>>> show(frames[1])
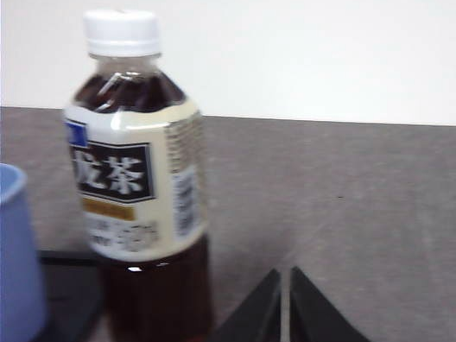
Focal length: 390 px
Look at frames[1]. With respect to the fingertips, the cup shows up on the left side of the frame.
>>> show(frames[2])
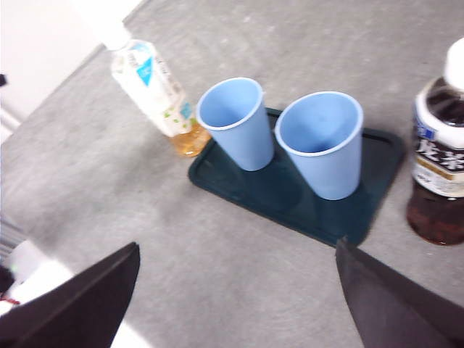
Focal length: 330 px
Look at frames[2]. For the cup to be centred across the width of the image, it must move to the left.
